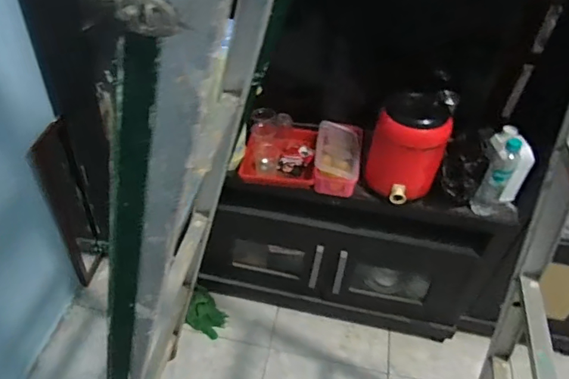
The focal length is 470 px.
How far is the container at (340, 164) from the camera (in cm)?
133.4
